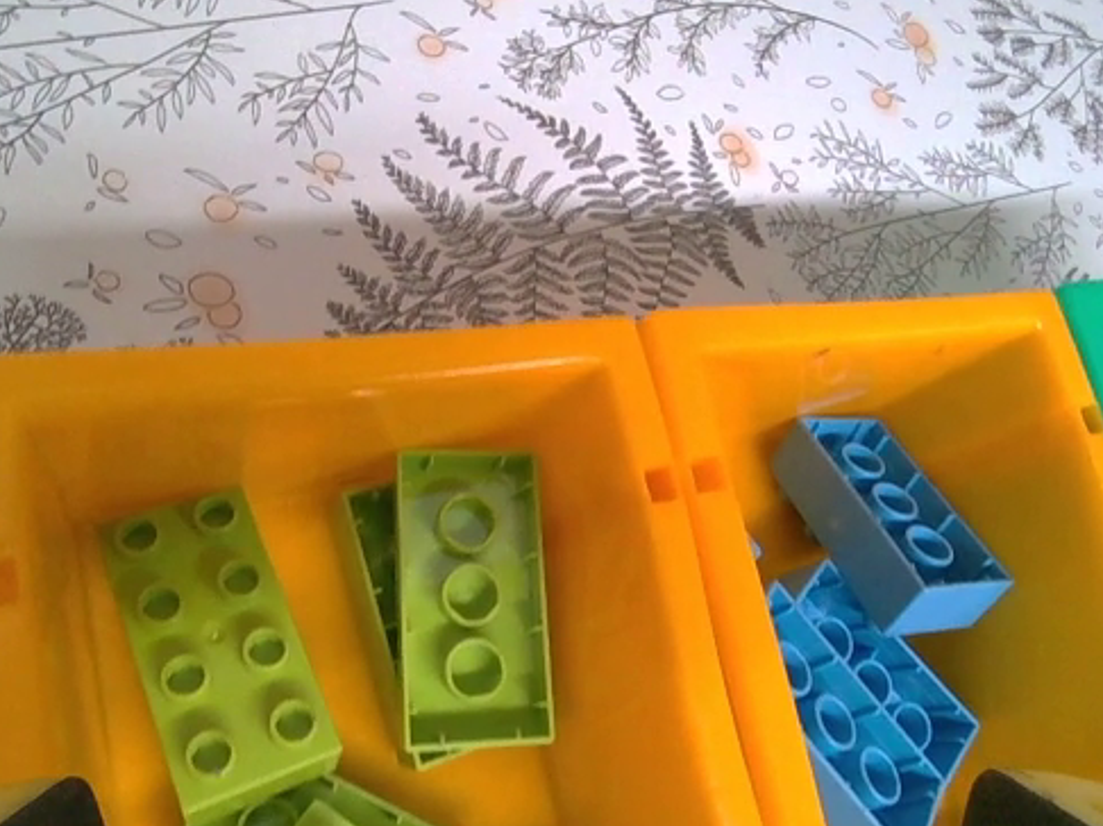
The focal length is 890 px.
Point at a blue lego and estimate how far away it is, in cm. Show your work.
Pixel: (918, 566)
Edges: (795, 424), (966, 627)
Size in the image = √((966 - 795)² + (627 - 424)²) = 265 px
True size ≈ 7.0 cm
Depth = focal length × true size / size in the image = 890 × 7.0 / 265 = 23.5 cm
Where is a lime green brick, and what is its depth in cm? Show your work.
Pixel: (241, 718)
Edges: (171, 508), (267, 794)
Size in the image = √((267 - 171)² + (794 - 508)²) = 302 px
True size ≈ 6.2 cm
Depth = focal length × true size / size in the image = 890 × 6.2 / 302 = 18.3 cm
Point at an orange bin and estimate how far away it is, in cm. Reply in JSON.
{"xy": [629, 815], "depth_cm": 17.9}
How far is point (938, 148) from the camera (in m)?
0.34
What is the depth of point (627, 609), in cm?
17.1
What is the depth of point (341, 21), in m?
0.26
